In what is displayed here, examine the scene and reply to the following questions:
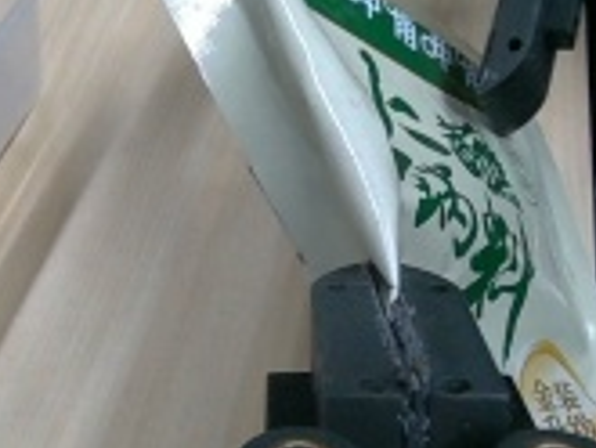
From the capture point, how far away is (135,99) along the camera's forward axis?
0.284 m

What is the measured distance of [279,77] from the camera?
120mm

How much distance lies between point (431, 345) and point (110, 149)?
0.198 m

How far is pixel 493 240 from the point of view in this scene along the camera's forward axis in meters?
0.150

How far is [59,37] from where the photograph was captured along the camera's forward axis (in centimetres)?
29.9

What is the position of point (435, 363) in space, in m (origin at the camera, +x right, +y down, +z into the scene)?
(0.015, 0.015, 0.085)

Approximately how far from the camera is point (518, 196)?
166mm

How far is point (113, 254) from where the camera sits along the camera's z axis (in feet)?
0.791

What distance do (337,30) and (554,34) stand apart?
0.071 metres

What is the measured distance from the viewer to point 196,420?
0.689 feet

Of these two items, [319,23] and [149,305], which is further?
[149,305]

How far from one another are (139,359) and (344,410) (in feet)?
0.492

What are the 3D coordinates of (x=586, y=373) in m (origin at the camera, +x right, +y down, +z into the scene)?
(0.060, 0.031, 0.160)

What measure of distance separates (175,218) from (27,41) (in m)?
0.070

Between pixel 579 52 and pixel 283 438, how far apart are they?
30.6cm

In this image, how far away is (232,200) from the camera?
0.260m

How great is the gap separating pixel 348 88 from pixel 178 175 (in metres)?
0.153

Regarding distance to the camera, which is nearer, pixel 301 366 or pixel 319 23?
pixel 319 23

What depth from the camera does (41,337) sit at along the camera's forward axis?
0.220m

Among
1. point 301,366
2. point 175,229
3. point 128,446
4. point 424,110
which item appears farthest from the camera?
point 175,229

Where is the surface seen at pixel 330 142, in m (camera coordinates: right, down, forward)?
(0.005, -0.012, 0.114)

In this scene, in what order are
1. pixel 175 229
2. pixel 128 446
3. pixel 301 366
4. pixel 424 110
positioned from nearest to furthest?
pixel 424 110
pixel 128 446
pixel 301 366
pixel 175 229
